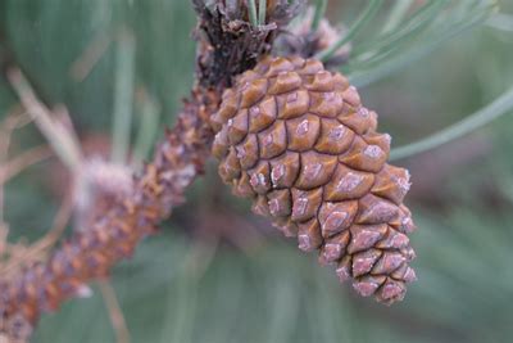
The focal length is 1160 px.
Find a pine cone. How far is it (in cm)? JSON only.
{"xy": [318, 170], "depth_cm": 28.3}
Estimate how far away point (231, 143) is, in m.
0.288
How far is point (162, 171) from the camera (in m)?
0.328
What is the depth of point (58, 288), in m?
0.350
